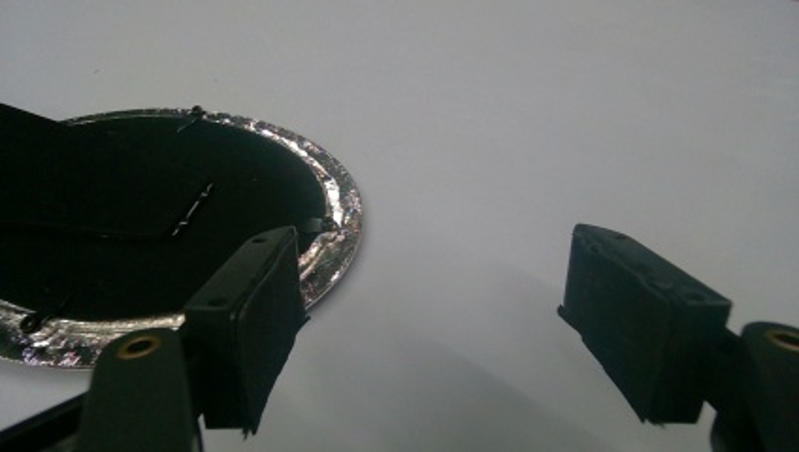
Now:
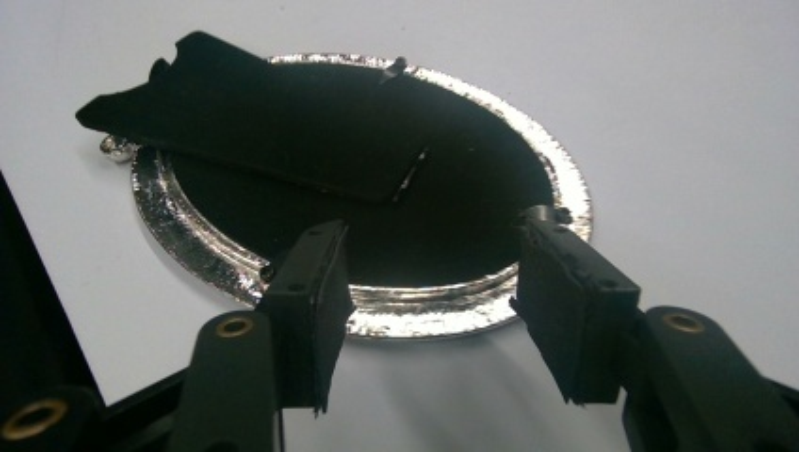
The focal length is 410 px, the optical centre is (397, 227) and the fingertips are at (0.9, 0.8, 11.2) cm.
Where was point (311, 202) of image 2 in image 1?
[88, 249]
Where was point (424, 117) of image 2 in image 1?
[218, 156]
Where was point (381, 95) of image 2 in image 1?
[176, 141]
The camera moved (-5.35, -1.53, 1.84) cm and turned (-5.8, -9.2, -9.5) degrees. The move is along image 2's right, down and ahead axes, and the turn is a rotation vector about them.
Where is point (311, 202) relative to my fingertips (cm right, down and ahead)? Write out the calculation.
Match in image 1: (88, 249)
Lens distortion: small
Corrected for the turn = (88, 249) rotated by (5.8, 9.2, 9.5) degrees = (183, 166)
Shift in x = 183 - 311 = -128 px
Pixels from centre = 183 - 397 = -214 px
Depth = (focal length · move right - pixels from centre · move ahead) / shift = (410 · (-5.35) - (-214) · 1.84) / (-128) = (-2193.5 - (-393.76)) / (-128) = -1799.74 / (-128) = 14.1 cm
Right of the camera = (x - centre x) · depth / focal length = (311 - 397) · 14.1 / 410 = -3.0 cm
Down from the camera = (y - centre y) · depth / focal length = (202 - 227) · 14.1 / 410 = -0.9 cm
From the fingertips = (right, down, depth) - fingertips = (-3.0, -0.9, 14.1) - (0.9, 0.8, 11.2) = (-3.9, -1.7, 2.9) cm
Is that point where the fingertips would close? no
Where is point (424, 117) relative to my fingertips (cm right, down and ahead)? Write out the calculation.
Match in image 1: (218, 156)
Lens distortion: small
Corrected for the turn = (218, 156) rotated by (5.8, 9.2, 9.5) degrees = (305, 95)
Shift in x = 305 - 424 = -119 px
Pixels from centre = 305 - 397 = -92 px
Depth = (focal length · move right - pixels from centre · move ahead) / shift = (410 · (-5.35) - (-92) · 1.84) / (-119) = (-2193.5 - (-169.28)) / (-119) = -2024.22 / (-119) = 17.0 cm
Right of the camera = (x - centre x) · depth / focal length = (424 - 397) · 17.0 / 410 = 1.1 cm
Down from the camera = (y - centre y) · depth / focal length = (117 - 227) · 17.0 / 410 = -4.6 cm
From the fingertips = (right, down, depth) - fingertips = (1.1, -4.6, 17.0) - (0.9, 0.8, 11.2) = (0.2, -5.4, 5.8) cm
Is that point where the fingertips would close? no
